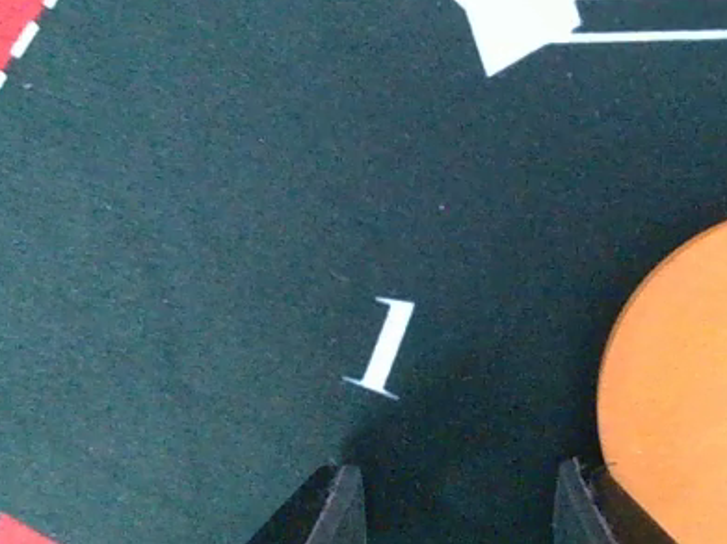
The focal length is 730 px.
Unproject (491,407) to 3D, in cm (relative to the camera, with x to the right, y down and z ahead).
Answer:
(1.7, 1.8, 9.3)

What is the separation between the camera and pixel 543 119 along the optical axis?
0.278 feet

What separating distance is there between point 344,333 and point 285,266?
1.1 centimetres

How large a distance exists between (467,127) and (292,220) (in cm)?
2.5

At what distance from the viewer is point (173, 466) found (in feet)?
0.338

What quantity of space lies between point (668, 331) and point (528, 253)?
0.019 meters

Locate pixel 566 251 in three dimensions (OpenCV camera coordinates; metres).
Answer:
(0.025, -0.003, 0.088)

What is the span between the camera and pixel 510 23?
0.273ft

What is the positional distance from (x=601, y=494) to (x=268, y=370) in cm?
4.5

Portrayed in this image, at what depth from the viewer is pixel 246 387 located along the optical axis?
0.099 metres

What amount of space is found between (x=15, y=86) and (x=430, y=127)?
5.3cm

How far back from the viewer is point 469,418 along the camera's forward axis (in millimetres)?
94

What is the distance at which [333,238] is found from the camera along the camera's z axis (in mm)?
92

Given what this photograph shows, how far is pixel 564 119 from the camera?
8.4 cm

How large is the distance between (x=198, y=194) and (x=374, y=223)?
0.90 inches

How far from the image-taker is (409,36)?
0.085m

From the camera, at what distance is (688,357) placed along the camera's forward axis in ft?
0.264

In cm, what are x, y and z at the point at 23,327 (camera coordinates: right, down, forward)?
(-4.5, 0.7, 10.2)
